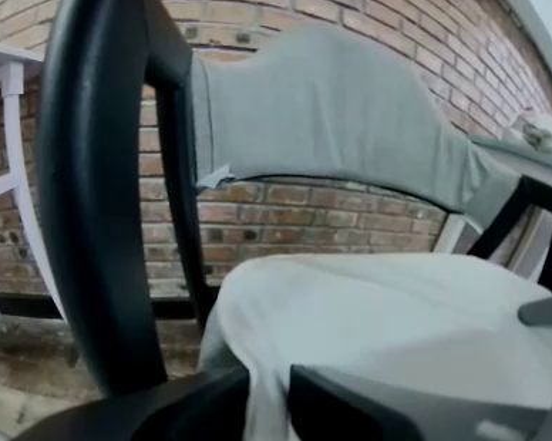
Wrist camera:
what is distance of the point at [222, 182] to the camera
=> Somewhere near 19.0 centimetres.
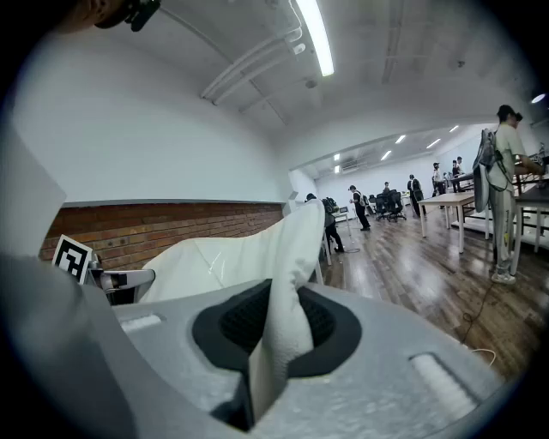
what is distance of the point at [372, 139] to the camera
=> Somewhere near 186.9 centimetres.
